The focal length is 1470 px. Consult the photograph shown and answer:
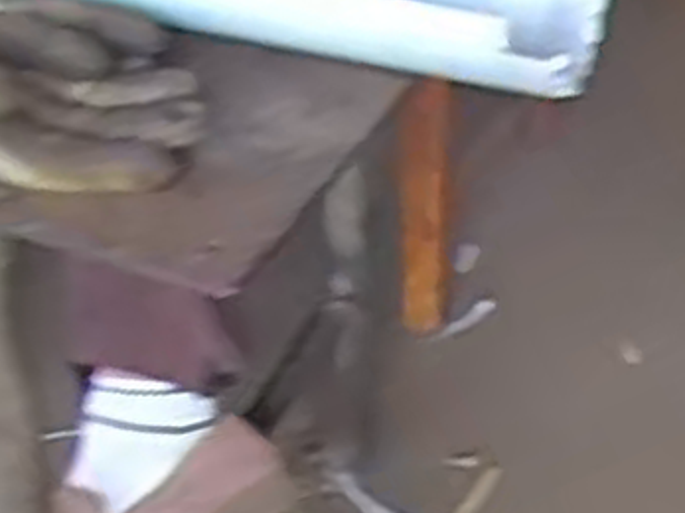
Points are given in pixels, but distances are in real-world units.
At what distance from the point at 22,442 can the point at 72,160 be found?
0.228 m

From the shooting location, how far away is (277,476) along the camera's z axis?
103.2cm

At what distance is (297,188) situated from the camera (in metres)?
0.603

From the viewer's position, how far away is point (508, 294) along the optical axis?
156.8 centimetres

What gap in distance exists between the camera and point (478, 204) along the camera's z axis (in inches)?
68.97

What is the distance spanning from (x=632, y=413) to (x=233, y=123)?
88.7 cm

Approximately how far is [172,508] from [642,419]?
573 millimetres

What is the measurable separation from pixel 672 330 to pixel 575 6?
0.925 metres

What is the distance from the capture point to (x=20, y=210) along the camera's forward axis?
580mm

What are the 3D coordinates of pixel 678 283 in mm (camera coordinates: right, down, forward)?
(376, 30, 1617)

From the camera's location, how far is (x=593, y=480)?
1.341 m

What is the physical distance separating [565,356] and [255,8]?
0.895 meters

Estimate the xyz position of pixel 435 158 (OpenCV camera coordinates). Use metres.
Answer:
(0.092, -0.095, 1.434)

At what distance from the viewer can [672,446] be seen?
1367 mm

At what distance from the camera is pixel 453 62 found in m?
0.628

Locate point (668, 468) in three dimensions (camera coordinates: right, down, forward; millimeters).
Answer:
(305, 199, 1347)

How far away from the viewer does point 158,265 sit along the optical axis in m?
0.554

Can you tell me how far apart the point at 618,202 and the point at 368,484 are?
66.8 cm
